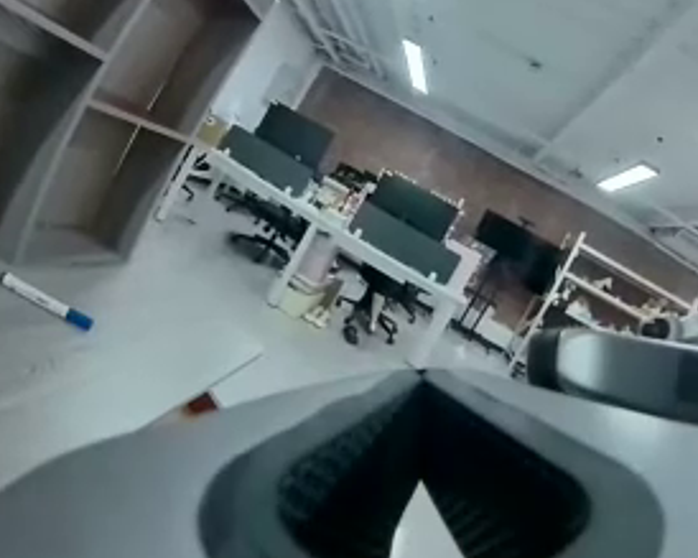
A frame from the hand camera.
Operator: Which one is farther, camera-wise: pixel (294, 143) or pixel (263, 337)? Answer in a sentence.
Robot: Pixel (294, 143) is the more distant one.
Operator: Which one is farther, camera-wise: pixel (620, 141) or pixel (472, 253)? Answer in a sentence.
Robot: Pixel (620, 141) is the more distant one.
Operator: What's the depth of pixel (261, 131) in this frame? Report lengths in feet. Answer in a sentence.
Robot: I'd say 9.1 feet.
